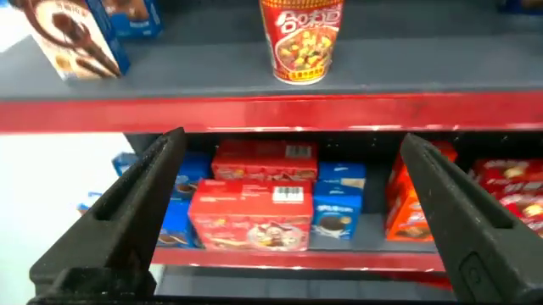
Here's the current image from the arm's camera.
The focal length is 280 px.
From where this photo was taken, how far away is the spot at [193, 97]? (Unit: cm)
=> 32.2 cm
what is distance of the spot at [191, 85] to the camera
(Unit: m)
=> 0.335 m
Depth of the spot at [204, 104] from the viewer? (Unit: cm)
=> 32.2 cm
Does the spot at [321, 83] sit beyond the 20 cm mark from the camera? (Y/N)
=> Y
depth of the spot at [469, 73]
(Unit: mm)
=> 324 mm
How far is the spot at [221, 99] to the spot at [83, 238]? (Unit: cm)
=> 26.1 cm
